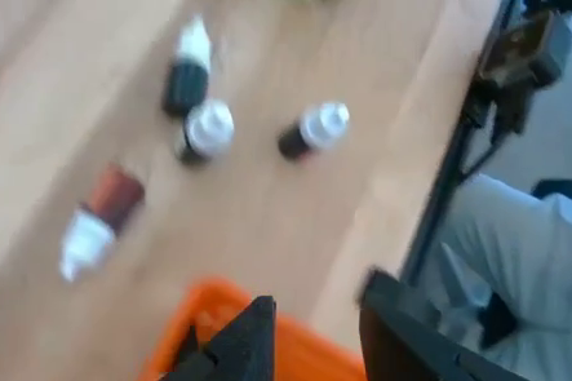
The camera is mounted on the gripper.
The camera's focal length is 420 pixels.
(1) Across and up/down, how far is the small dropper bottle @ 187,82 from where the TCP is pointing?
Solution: Left by 5.1 cm; up by 5.7 cm
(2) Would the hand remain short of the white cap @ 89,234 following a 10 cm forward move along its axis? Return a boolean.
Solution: False
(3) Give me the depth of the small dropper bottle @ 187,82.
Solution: 19.1 cm
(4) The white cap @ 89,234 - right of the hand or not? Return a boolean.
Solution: False
